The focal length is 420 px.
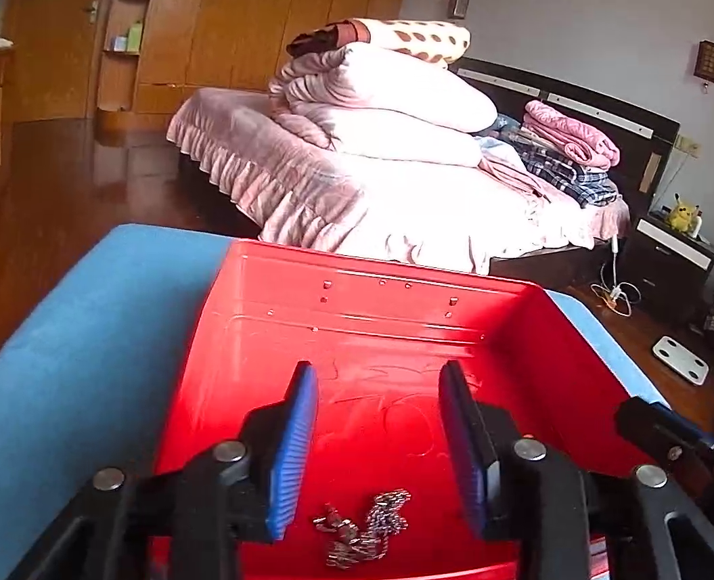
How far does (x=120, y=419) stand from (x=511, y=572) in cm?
21.1

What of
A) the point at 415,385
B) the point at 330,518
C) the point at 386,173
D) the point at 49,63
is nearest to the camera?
the point at 330,518

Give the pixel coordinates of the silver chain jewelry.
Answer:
(382, 519)

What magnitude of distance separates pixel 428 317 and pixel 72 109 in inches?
147.26

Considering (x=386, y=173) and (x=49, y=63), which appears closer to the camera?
(x=386, y=173)

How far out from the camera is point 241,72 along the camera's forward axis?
2965 millimetres

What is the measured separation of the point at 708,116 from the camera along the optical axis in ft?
5.172

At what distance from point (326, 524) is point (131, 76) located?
350.3cm

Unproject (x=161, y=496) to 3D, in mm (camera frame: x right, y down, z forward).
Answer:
(-39, 41, 68)

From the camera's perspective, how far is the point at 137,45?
243.1cm

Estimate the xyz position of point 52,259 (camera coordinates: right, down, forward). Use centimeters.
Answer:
(-108.9, -8.9, 119.2)

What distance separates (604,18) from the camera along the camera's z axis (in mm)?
1933

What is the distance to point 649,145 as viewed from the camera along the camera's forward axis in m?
1.902

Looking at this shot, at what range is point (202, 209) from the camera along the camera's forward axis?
1828mm

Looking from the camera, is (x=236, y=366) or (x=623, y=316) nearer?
(x=236, y=366)

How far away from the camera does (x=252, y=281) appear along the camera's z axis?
0.297m

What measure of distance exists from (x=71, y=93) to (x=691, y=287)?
14.761ft

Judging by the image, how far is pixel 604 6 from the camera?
189.8 cm

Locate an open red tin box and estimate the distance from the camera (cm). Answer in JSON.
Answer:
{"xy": [365, 317], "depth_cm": 32.4}
